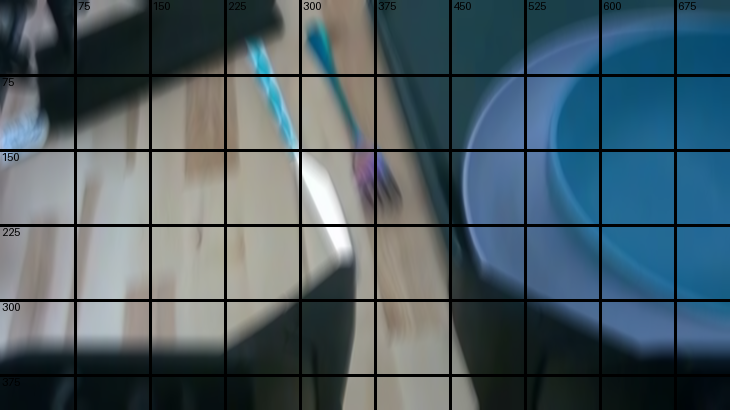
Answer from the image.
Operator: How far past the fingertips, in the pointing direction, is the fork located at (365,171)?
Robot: Close to 17.1 cm.
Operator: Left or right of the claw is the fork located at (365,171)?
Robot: Pretty sure it's left.
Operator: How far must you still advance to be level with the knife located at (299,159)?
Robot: 18.6 cm from the fingertips.
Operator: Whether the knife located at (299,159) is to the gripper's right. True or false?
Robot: false
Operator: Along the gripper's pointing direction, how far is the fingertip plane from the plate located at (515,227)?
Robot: 11.9 cm.
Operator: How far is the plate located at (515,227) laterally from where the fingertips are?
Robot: I'd say 8.3 cm to the right.
